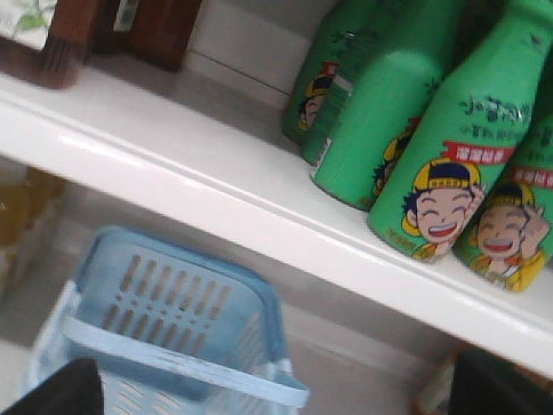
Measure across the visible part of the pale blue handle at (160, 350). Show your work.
Actual span ≈ 16.7 cm
Edge pixels: (63, 322), (308, 394)
Span in pixels = √((308 − 63)² + (394 − 322)²) = 255 px
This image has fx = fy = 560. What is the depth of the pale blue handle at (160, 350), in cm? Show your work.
Distance = focal length × actual span ÷ span in pixels = 560 × 16.7 ÷ 255 = 36.7 cm
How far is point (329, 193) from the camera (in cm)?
45.6
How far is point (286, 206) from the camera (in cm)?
39.3
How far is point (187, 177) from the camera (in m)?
0.357
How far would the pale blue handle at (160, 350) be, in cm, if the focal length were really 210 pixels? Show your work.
Distance = focal length × actual span ÷ span in pixels = 210 × 16.7 ÷ 255 = 13.8 cm
